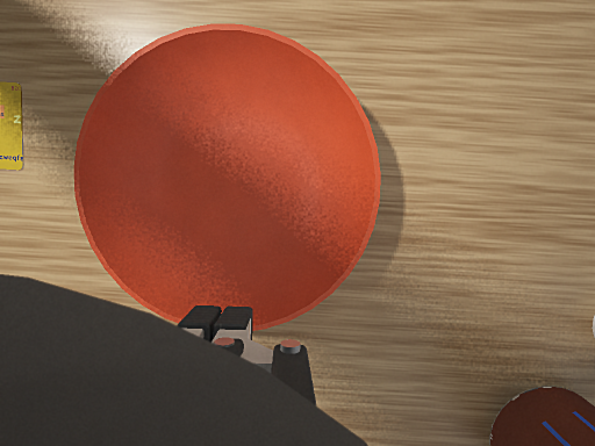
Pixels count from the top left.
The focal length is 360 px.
- How far back from the lens is the bowl @ (227, 174), in centimeters? Round it.
- 23 centimetres.
- Estimate the camera's range to point (415, 263). (Unit: centimeters) Round it.
- 23 centimetres.
- Can you measure point (0, 72) to point (415, 263), in centimeters? Round it.
- 29 centimetres.
- Looking at this photo, what's the depth of point (186, 168), in centimeters? Round it.
- 23 centimetres.
- From this vantage point, how far off is point (0, 72), in centimeters? Round it.
- 22 centimetres.
- the depth at point (184, 227), in centimeters? Round it.
- 23 centimetres.
- distance from the bowl @ (227, 174) to point (184, 227), in centimeters? Round it.
- 4 centimetres.
